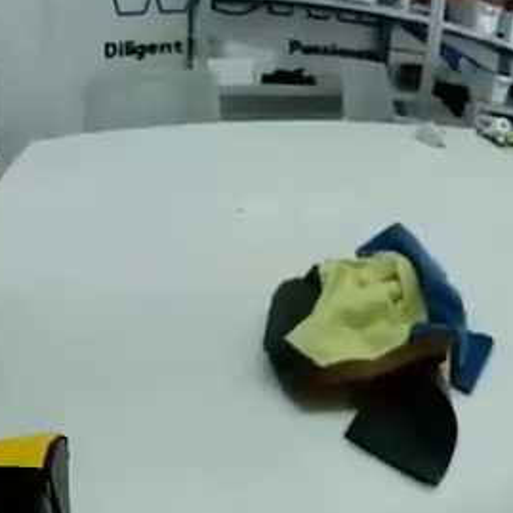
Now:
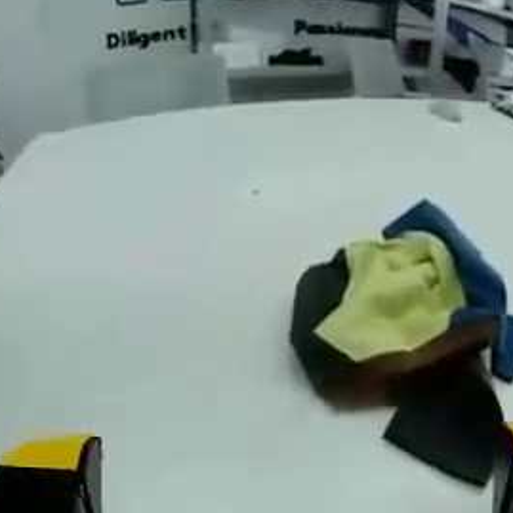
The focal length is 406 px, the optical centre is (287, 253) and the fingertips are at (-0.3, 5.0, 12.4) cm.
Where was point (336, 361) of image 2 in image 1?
[303, 365]
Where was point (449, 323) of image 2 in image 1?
[408, 335]
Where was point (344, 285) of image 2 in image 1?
[316, 298]
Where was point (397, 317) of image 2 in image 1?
[362, 328]
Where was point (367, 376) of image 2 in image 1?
[331, 380]
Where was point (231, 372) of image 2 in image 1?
[207, 374]
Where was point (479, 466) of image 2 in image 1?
[434, 467]
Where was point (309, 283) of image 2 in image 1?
[284, 295]
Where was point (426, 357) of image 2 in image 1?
[386, 366]
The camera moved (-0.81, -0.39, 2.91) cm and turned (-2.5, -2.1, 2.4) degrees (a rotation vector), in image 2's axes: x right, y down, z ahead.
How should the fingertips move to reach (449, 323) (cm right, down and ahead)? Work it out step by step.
In image 1: (408, 335)
Lens distortion: too large to triangulate
Depth ≈ 28.3 cm
Right of the camera ≈ 12.1 cm
Down from the camera ≈ 5.2 cm
From the fingertips = (right, down, depth) - fingertips = (12.1, 5.2, 28.3) - (-0.3, 5.0, 12.4) = (12.4, 0.2, 15.9) cm
Between the fingers? no
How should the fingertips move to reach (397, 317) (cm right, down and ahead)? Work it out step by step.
In image 1: (362, 328)
Lens distortion: too large to triangulate
Depth ≈ 31.6 cm
Right of the camera ≈ 8.9 cm
Down from the camera ≈ 5.1 cm
From the fingertips = (right, down, depth) - fingertips = (8.9, 5.1, 31.6) - (-0.3, 5.0, 12.4) = (9.2, 0.1, 19.2) cm
Between the fingers? no
